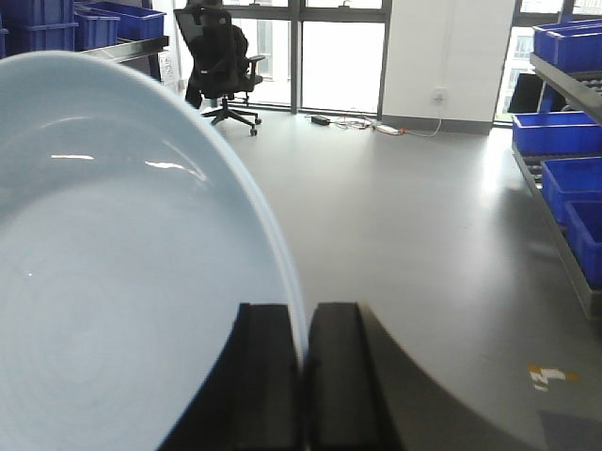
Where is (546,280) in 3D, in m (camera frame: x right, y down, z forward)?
(1.033, 0.299, 1.975)

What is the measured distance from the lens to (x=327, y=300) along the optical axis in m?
1.855

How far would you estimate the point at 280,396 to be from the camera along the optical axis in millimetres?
82

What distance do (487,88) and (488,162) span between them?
3.004ft

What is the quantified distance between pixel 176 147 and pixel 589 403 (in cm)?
162.9

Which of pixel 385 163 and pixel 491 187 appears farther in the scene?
pixel 385 163

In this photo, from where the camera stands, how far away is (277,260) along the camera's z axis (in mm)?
122

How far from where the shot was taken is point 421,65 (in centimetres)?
404.6

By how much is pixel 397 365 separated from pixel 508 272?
7.039 ft

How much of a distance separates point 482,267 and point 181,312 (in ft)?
6.933

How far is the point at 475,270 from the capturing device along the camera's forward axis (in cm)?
204.8

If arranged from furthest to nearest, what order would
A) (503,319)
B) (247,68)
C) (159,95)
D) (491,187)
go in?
(247,68), (491,187), (503,319), (159,95)

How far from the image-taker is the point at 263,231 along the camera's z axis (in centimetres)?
13.5

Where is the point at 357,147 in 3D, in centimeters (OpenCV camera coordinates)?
(45.1, -49.3, 368.5)

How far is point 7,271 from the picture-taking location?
6.54 inches

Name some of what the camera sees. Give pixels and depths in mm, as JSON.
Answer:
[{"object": "glossy white plate", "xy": [121, 283], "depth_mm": 154}]

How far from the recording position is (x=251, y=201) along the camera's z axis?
128 mm

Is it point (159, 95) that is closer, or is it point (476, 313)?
point (159, 95)
